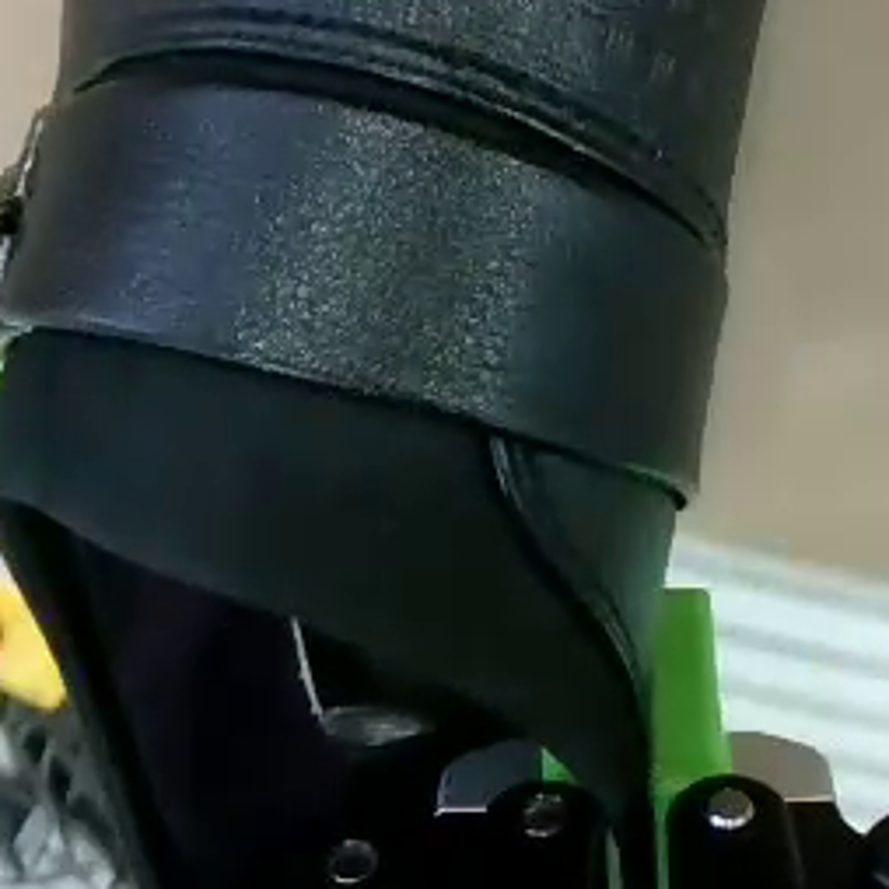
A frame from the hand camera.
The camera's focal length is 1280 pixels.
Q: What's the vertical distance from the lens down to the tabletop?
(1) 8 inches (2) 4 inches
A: (1)
